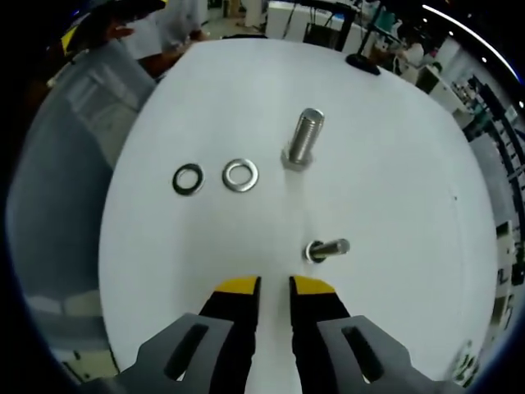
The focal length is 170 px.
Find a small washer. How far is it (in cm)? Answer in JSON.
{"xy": [239, 188], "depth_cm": 16.2}
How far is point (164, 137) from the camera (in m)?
0.18
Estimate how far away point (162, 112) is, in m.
0.20
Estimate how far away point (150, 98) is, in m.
0.21
